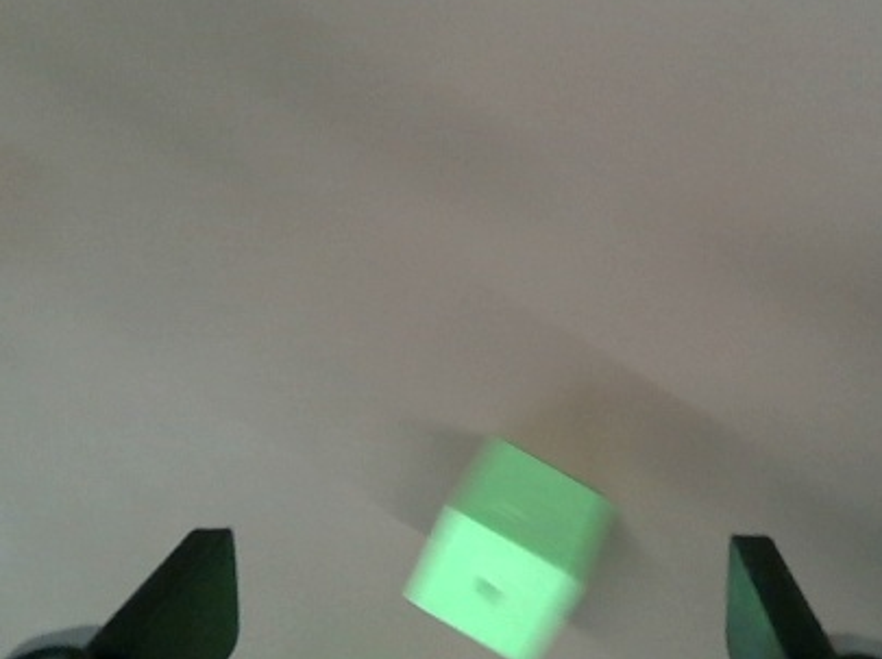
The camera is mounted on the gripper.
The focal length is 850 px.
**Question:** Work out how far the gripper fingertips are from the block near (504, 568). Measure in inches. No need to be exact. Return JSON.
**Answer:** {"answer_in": 8}

